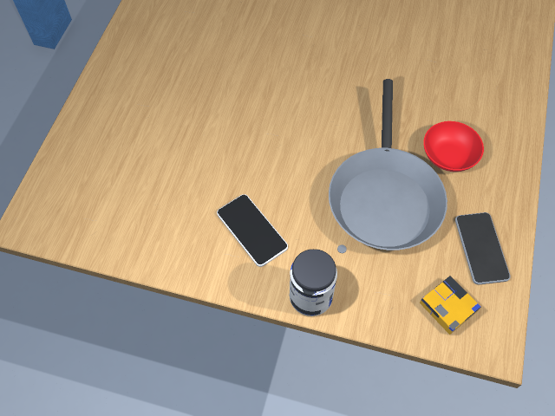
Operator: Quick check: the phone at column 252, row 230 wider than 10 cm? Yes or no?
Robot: No
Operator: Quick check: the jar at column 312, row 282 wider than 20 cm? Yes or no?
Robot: No
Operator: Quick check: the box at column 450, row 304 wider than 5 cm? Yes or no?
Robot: Yes
